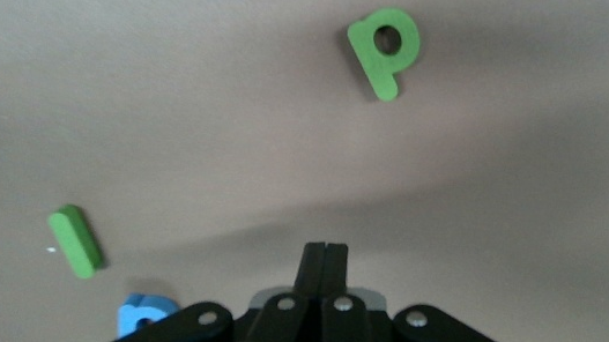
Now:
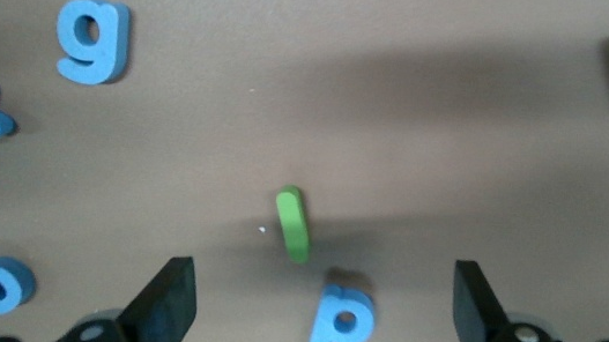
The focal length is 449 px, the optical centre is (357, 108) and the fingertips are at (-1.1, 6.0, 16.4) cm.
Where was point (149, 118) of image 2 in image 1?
out of view
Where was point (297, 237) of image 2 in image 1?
[78, 254]
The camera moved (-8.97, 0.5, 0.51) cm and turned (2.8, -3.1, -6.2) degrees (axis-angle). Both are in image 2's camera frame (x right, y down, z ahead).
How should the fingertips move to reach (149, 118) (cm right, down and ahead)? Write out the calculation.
Match in image 1: out of view, so can't triangulate
Estimated depth: about 18.7 cm
Right of the camera = (x - centre x) * depth / focal length = (149 - 357) * 18.7 / 449 = -8.7 cm
Down from the camera = (y - centre y) * depth / focal length = (118 - 108) * 18.7 / 449 = 0.4 cm
Offset = (right, down, depth) - fingertips = (-8.7, 0.4, 18.7) - (-1.1, 6.0, 16.4) = (-7.6, -5.6, 2.3) cm
Is that point where the fingertips would close? no
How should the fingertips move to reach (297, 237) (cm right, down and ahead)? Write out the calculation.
Match in image 1: (78, 254)
Lens distortion: small
Corrected for the turn = (78, 254) rotated by (-2.8, 3.1, 6.2) degrees = (92, 244)
Shift in x = 92 - 297 = -205 px
Pixels from centre = 92 - 357 = -265 px
Depth = (focal length * move right - pixels from centre * move ahead) / shift = (449 * (-8.97) - (-265) * 0.51) / (-205) = (-4027.53 - (-135.15)) / (-205) = -3892.38 / (-205) = 19.0 cm
Right of the camera = (x - centre x) * depth / focal length = (297 - 357) * 19.0 / 449 = -2.5 cm
Down from the camera = (y - centre y) * depth / focal length = (237 - 108) * 19.0 / 449 = 5.5 cm
Offset = (right, down, depth) - fingertips = (-2.5, 5.5, 19.0) - (-1.1, 6.0, 16.4) = (-1.4, -0.5, 2.6) cm
Is that point where the fingertips would close? no
